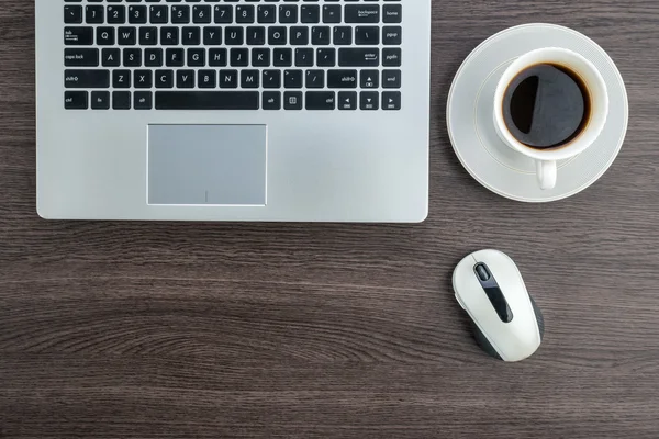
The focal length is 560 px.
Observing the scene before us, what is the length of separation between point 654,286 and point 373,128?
34 centimetres

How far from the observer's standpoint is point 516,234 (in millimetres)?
591

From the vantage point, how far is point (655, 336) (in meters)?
0.59

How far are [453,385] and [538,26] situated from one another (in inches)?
15.0

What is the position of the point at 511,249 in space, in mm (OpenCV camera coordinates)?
(191, 32, 593)

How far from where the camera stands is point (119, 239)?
0.61 meters

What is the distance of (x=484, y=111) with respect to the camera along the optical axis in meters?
0.57

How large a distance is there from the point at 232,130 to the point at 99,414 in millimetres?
346

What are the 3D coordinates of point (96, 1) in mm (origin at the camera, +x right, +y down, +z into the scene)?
(-227, -212, 549)

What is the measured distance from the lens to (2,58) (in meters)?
0.60

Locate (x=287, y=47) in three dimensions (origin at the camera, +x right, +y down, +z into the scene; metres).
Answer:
(-0.04, -0.17, 0.54)

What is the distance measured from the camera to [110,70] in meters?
0.55

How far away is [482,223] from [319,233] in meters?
0.17

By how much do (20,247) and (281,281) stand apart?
0.94ft

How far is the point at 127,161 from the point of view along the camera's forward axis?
0.56 metres

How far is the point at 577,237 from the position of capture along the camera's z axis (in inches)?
23.2

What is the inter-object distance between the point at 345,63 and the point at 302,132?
0.08 metres

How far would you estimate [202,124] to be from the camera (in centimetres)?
55
